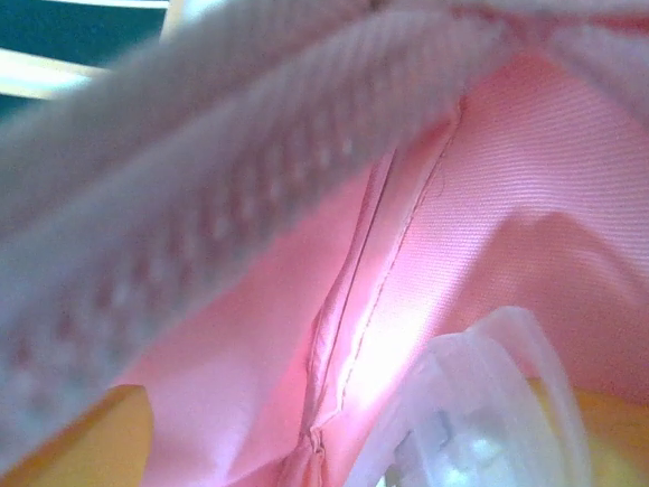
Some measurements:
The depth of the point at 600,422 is 0.070 metres.
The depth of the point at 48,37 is 0.357 metres.
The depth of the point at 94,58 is 0.381 metres.
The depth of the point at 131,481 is 0.084 metres.
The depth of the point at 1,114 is 0.394 metres.
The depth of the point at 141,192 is 0.073 metres.
